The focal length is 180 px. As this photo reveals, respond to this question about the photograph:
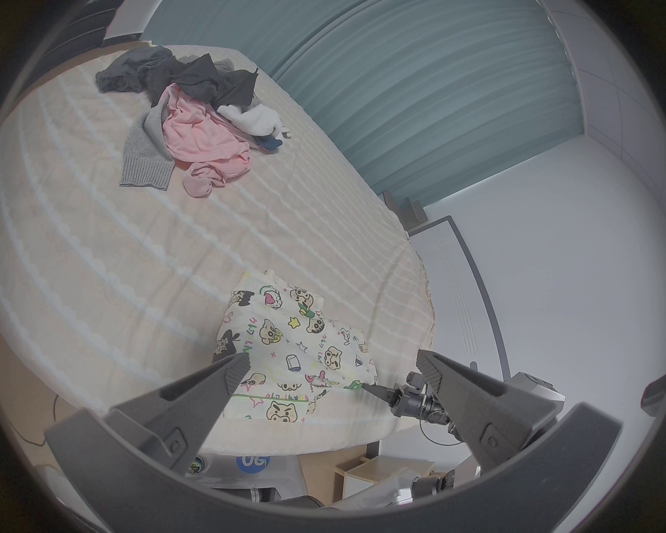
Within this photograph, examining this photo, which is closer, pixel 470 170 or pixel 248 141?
pixel 248 141

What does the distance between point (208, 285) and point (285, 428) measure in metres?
0.287

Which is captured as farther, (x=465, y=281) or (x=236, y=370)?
(x=465, y=281)

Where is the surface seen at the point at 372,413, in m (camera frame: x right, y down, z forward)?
(0.117, 0.431, 0.426)

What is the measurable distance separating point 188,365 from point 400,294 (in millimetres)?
813

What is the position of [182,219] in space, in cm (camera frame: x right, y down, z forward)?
(-25.7, -8.1, 24.7)

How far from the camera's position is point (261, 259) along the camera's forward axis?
354 millimetres

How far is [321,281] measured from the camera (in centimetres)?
47.4

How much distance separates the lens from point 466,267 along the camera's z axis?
1.075 m

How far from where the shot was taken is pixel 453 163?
4.210 feet

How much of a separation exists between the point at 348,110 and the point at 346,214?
3.286ft

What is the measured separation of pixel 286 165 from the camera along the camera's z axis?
541 millimetres

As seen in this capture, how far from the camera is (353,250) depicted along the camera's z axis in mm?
679

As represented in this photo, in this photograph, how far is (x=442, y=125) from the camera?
1.039 meters

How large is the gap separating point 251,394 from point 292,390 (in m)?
0.072

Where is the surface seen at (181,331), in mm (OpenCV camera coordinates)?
(-213, 92, 198)

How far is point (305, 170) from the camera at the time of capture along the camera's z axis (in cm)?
62.9

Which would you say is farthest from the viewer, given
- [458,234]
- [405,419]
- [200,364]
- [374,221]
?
[458,234]

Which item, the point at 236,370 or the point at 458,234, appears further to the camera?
the point at 458,234

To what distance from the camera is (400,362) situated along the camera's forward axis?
0.622 m

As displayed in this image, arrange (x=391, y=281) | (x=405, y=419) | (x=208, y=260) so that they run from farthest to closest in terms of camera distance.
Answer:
(x=391, y=281) → (x=405, y=419) → (x=208, y=260)

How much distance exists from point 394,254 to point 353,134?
1.036 metres

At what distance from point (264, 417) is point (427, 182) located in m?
1.962
